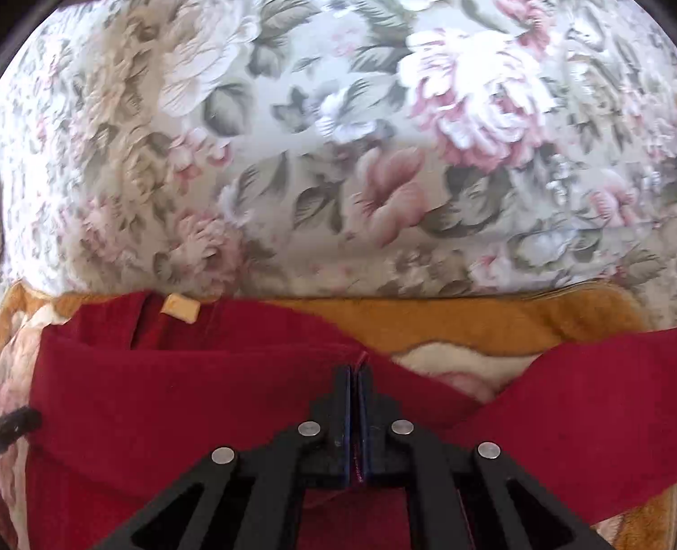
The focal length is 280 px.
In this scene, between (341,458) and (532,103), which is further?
(532,103)

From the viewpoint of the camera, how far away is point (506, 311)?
19.0 cm

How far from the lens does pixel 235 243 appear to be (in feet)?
0.687

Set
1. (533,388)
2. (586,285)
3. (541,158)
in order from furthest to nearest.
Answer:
1. (586,285)
2. (541,158)
3. (533,388)

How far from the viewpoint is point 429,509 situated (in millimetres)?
40

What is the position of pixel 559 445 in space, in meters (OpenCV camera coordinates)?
(0.118, 0.087, 0.090)

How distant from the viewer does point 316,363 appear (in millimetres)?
134

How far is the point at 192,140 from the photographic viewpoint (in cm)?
17.9

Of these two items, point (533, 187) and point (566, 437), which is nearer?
point (566, 437)

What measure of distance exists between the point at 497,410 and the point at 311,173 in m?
0.183

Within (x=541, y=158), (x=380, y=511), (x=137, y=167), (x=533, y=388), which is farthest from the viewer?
(x=137, y=167)

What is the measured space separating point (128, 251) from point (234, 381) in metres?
0.201

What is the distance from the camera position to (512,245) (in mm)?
176

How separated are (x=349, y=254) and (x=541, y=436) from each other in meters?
0.174

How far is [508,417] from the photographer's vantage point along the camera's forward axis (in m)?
0.107

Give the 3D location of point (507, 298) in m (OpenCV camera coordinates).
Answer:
(0.139, 0.017, 0.196)

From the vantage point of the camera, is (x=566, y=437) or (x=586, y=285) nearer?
(x=566, y=437)

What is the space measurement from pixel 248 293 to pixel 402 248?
13.5 centimetres

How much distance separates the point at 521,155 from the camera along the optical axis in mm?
151

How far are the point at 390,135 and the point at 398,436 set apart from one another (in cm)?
17.0

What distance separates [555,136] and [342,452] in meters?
0.234

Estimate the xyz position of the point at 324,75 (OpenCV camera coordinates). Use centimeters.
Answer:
(-1.1, -14.1, 15.8)

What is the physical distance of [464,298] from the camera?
206 mm
